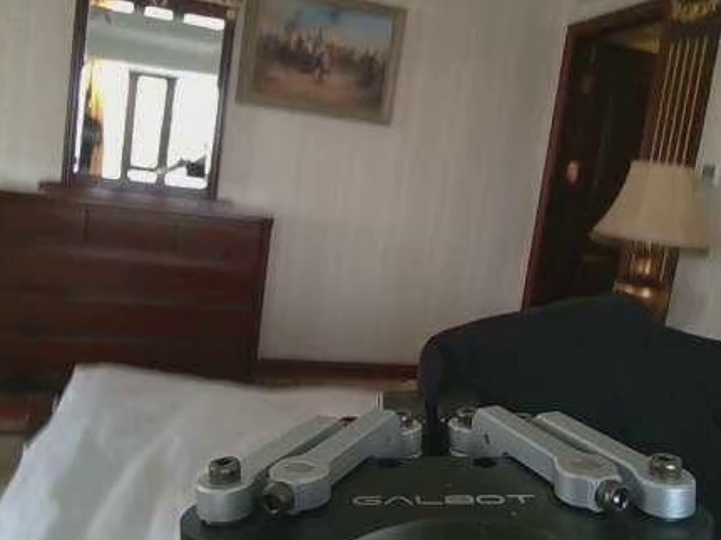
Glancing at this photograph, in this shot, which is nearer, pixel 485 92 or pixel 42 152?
pixel 42 152

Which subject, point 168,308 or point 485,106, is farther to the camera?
point 485,106

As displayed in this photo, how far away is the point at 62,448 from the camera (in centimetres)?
111.1

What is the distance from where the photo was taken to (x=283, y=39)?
10.358ft

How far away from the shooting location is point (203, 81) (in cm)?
308.2

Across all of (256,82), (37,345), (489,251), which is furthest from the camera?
(489,251)

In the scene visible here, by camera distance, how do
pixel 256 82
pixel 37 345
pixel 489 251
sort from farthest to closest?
1. pixel 489 251
2. pixel 256 82
3. pixel 37 345

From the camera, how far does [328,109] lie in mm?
3279

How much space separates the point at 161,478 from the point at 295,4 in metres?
2.634

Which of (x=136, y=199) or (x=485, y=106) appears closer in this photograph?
(x=136, y=199)

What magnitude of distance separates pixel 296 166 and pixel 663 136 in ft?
5.563

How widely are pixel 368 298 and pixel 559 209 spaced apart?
1.139 m

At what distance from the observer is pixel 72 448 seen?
1.111 metres

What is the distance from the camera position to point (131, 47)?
9.756 feet

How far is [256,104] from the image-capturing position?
10.457ft

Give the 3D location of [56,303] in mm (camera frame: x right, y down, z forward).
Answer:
(-1217, 133, 2692)

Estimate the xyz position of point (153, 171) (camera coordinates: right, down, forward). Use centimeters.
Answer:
(-96.8, -46.3, 311.6)

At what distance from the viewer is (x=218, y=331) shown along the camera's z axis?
2883mm

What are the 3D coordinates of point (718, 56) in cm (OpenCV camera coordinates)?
(138.2, -82.7, 245.7)

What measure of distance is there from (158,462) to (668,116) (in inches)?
96.23

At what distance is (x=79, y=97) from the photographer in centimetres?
295.2

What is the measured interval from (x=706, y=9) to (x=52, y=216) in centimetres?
270.4

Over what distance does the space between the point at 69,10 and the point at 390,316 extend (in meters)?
2.113
